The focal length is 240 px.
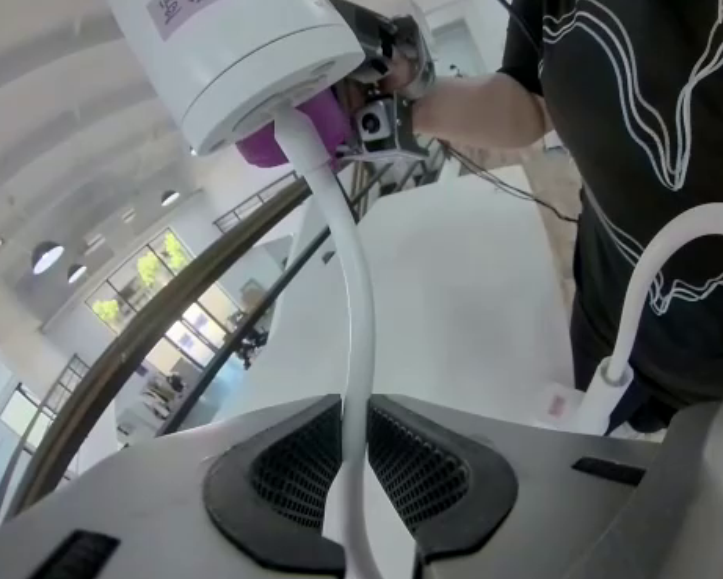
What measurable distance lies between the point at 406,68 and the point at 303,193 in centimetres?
76.8

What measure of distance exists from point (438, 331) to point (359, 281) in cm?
33.9

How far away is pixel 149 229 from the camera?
5210 mm

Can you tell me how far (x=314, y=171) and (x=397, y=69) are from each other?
0.453 ft

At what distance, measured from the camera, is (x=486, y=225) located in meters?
0.569

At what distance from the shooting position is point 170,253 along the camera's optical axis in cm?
570.0

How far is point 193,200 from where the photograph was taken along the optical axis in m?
6.078

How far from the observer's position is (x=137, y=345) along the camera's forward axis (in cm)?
39.0

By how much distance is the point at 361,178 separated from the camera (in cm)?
382.2

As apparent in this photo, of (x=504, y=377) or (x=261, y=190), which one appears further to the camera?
(x=261, y=190)

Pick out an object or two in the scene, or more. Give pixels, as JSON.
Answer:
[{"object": "thin white cable", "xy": [356, 305]}]

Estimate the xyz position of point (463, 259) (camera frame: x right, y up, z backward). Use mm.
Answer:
(231, 66, -514)

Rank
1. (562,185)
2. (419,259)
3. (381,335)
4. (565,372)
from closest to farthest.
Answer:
(565,372) → (381,335) → (419,259) → (562,185)

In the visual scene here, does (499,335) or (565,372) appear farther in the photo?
(499,335)

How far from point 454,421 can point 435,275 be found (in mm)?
471

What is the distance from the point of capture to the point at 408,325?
454 millimetres

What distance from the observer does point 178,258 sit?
230.54 inches

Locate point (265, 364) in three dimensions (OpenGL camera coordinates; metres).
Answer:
(-0.245, -0.197, -0.575)
